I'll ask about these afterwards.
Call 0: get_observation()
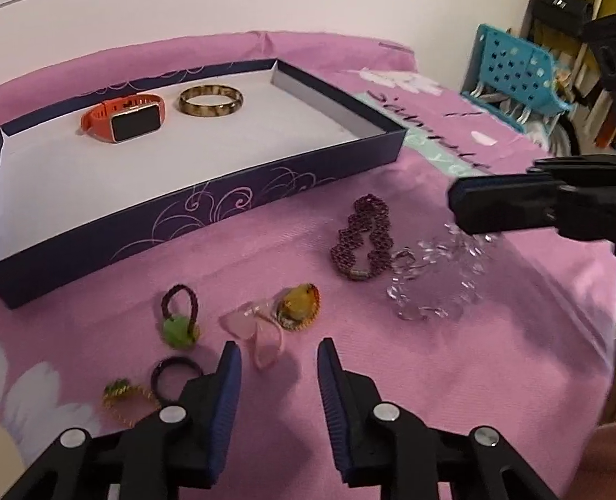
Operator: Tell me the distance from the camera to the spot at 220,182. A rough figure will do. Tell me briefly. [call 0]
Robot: The depth is 167 millimeters.
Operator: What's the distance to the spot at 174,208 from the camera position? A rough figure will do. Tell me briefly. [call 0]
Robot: 157 millimeters or so.
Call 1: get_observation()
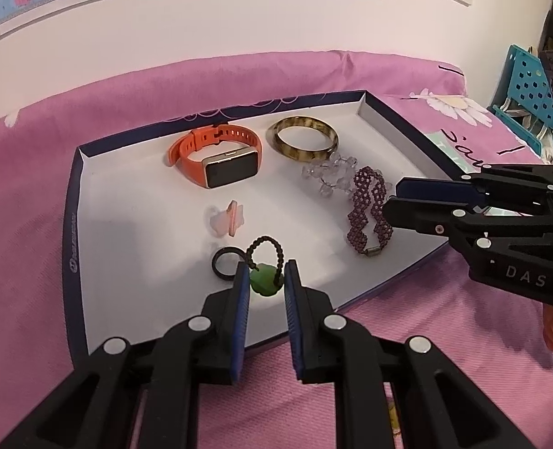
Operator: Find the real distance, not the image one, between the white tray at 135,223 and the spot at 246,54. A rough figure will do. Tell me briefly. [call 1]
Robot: About 241 millimeters.
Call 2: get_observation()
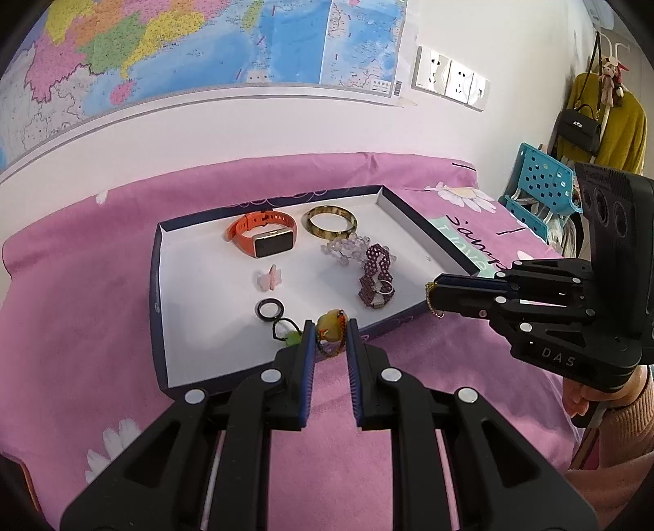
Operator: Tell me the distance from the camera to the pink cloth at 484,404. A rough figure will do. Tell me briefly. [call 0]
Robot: 137 millimeters.
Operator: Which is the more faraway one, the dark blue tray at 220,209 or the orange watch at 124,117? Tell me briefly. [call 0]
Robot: The orange watch, by depth.
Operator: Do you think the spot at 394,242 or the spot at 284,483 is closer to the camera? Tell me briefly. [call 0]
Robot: The spot at 284,483 is nearer.
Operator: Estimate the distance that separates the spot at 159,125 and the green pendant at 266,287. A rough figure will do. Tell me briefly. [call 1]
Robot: I get 165 millimeters.
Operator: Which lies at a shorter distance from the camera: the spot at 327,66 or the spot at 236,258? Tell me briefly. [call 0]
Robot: It looks like the spot at 236,258 is nearer.
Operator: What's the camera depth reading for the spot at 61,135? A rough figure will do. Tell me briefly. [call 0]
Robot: Estimated at 224 millimeters.
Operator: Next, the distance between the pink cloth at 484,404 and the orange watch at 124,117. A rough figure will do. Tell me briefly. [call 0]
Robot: approx 299 millimeters
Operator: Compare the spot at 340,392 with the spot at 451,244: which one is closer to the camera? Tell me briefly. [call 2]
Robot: That would be the spot at 340,392.
